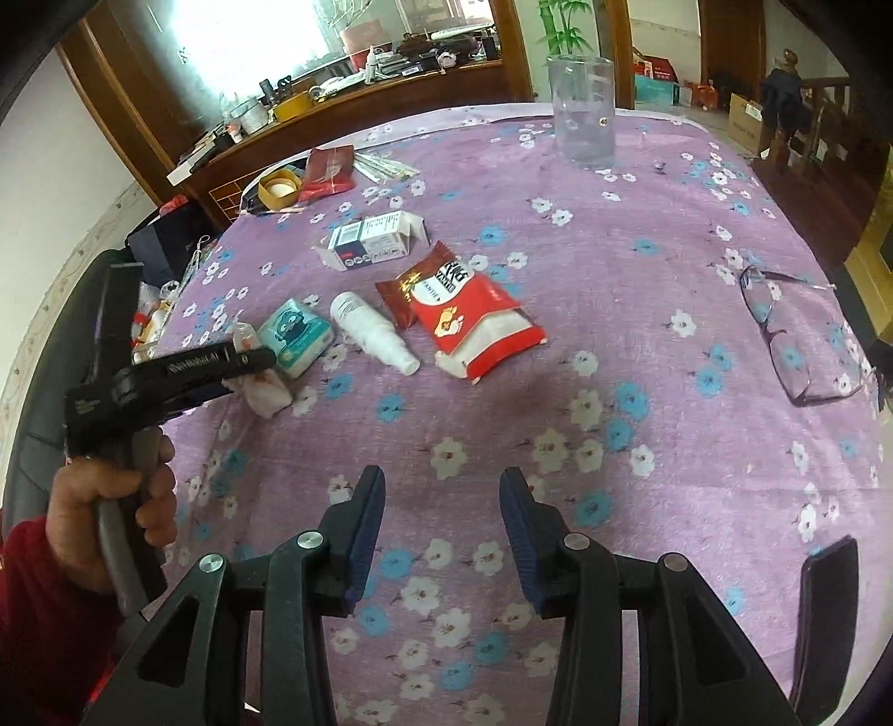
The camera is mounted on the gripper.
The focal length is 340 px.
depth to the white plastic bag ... 25.0 cm
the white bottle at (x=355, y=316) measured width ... 2.9 cm
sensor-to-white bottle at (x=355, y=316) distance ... 25.6 cm
